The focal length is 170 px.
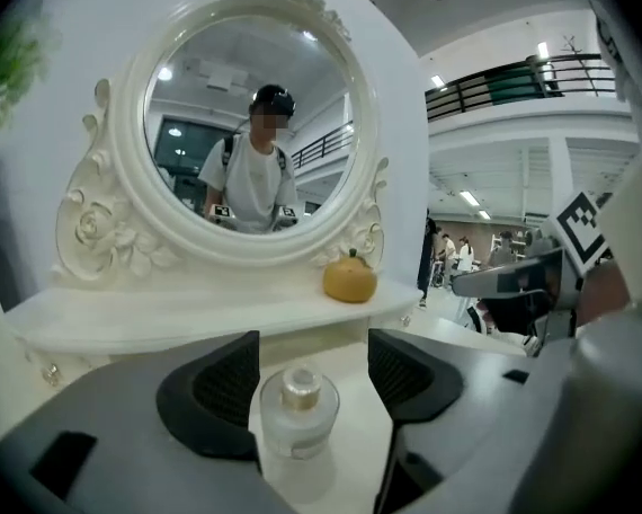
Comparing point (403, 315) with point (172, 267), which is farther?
point (403, 315)

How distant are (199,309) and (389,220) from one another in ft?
1.641

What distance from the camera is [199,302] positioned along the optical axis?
21.4 cm

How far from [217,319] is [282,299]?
0.351 ft

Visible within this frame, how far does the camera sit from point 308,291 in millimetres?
316

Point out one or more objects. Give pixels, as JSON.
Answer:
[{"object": "bottle", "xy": [300, 411]}]

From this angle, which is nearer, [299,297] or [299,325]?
[299,325]

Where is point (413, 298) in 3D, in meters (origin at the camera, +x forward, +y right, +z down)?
(0.365, 0.216, 0.097)

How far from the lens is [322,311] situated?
25.5 cm

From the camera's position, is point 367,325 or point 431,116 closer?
point 367,325

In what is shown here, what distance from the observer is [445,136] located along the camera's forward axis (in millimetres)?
1754

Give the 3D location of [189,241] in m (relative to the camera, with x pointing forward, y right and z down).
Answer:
(0.208, -0.190, -0.021)

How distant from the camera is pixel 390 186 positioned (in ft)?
1.509

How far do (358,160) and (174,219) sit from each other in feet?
1.264

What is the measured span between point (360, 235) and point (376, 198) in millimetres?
122

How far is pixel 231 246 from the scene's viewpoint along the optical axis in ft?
0.804

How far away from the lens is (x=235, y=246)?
9.81 inches

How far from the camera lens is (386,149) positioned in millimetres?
422
